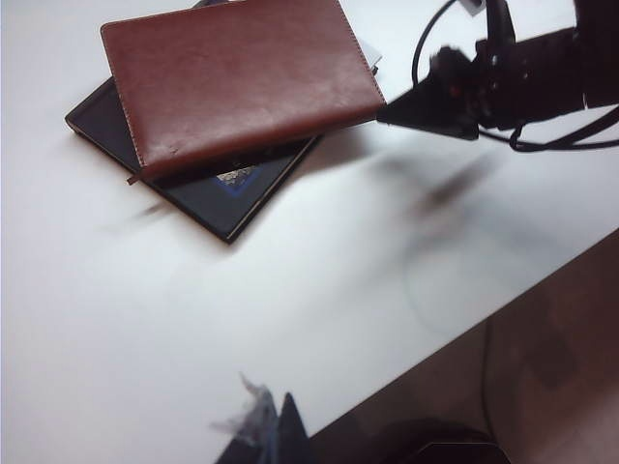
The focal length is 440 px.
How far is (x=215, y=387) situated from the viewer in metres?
0.346

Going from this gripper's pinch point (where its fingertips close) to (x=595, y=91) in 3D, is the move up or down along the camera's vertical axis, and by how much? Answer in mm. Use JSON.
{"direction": "up", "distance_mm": 130}

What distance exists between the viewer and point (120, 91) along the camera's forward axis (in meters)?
0.367

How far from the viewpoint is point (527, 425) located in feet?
3.573

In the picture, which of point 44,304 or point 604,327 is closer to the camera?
point 44,304

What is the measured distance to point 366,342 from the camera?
0.371 metres

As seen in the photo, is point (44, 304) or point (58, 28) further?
point (58, 28)

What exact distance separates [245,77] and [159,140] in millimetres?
94

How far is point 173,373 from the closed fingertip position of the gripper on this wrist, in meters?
0.280

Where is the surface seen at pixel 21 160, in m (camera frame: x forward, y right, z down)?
(0.383, -0.257, -0.063)

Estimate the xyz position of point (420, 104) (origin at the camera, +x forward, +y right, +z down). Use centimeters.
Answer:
(35.7, 8.3, -10.4)

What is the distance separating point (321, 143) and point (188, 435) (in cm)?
27.7

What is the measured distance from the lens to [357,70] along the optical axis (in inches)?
16.04

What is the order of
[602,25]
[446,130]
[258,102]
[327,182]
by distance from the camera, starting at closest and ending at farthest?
[602,25] < [446,130] < [258,102] < [327,182]

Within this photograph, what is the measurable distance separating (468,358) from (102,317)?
3.247 feet

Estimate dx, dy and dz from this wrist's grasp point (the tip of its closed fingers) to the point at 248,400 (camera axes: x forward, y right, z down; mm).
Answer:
(251, -45, 94)

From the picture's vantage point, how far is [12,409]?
323 mm

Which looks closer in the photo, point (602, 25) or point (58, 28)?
point (602, 25)

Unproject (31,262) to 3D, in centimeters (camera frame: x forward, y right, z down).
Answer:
(35.8, -23.2, 2.4)

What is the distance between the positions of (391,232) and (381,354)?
4.34 inches

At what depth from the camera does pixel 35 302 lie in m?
0.349

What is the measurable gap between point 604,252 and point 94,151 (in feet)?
4.457

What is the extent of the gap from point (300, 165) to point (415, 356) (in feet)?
0.658

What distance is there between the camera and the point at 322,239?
39.6 centimetres

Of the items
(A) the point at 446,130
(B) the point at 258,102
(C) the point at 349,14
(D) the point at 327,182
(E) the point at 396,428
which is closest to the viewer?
(A) the point at 446,130

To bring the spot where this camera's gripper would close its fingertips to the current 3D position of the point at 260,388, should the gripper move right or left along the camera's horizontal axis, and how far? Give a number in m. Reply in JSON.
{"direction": "left", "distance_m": 0.036}

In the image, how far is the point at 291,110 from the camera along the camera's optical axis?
0.384 meters
